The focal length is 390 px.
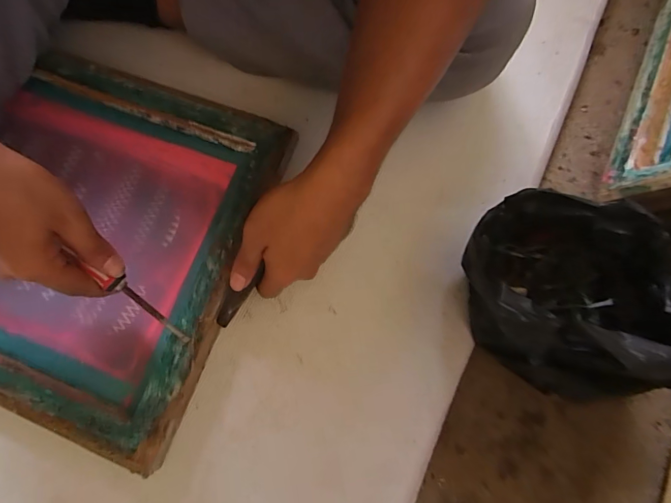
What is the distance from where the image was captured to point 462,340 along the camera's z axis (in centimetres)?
40.4

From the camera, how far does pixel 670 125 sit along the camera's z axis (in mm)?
449

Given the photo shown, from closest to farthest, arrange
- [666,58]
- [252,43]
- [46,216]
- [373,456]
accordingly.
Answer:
[46,216] → [373,456] → [252,43] → [666,58]

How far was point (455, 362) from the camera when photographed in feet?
1.309

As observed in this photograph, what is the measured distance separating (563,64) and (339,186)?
35.1 centimetres

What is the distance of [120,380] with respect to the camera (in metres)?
0.384

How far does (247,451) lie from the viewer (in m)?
0.374

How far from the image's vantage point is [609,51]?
0.499 m

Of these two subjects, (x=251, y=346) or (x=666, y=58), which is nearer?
(x=251, y=346)

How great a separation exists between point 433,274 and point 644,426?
0.255 metres

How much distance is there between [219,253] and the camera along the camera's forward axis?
38.2cm

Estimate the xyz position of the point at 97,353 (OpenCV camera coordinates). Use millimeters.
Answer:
(-246, 106, 389)

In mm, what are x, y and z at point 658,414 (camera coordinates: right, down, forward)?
(321, 163, 410)

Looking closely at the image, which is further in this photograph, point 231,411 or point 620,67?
point 620,67

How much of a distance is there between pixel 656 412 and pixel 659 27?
442mm

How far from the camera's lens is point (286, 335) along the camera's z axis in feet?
1.306

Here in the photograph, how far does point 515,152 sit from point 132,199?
17.10 inches

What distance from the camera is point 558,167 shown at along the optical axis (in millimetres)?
470

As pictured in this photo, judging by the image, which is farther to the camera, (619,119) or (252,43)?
(619,119)

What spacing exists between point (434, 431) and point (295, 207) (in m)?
0.257

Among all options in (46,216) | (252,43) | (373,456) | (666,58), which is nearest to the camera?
(46,216)

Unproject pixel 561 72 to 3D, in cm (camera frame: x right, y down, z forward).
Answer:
(26.0, -20.7, 46.8)

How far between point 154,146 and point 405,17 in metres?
0.311
